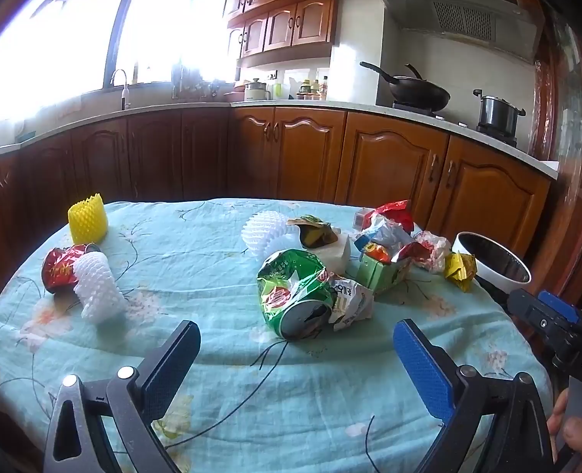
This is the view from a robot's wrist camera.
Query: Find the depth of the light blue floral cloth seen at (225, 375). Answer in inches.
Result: approximately 7in
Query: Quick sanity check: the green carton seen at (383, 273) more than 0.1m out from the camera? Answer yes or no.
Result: yes
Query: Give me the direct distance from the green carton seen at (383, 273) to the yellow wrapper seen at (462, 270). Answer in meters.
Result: approximately 0.16m
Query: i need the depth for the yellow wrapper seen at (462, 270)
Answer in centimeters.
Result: approximately 30cm
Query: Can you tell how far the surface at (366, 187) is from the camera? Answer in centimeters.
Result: approximately 100cm
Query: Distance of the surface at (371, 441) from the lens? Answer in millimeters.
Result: approximately 137mm
